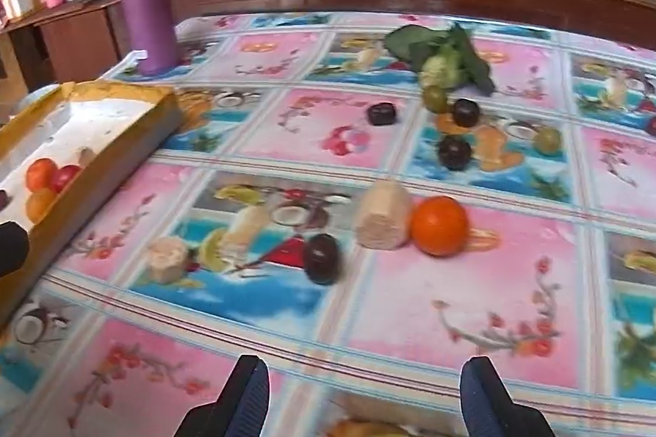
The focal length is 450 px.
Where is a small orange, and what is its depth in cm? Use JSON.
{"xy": [438, 220], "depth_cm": 25.3}
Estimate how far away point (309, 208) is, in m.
0.30
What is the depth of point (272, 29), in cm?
56.8
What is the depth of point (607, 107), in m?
0.41
